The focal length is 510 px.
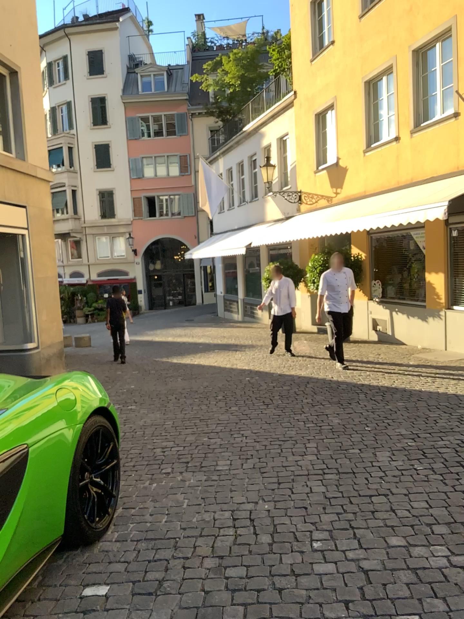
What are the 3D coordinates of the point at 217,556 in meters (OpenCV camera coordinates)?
(-0.07, 1.26, 2.57)

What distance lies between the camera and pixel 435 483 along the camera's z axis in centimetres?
325

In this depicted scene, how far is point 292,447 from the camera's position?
4.22m

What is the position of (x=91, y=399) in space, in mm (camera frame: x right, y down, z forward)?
(-732, 506, 2707)

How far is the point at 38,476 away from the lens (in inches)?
92.0

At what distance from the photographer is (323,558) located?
246cm

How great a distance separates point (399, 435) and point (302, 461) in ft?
3.01

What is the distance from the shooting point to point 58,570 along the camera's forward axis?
2.56 metres

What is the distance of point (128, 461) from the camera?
4152 mm

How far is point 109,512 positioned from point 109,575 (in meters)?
0.57

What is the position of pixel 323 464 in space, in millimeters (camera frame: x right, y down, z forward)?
(682, 1185, 3779)

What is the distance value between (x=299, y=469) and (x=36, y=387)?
6.52 ft

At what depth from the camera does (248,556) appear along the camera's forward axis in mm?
2539

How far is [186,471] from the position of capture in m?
3.84

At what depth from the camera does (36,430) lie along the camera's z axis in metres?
2.35
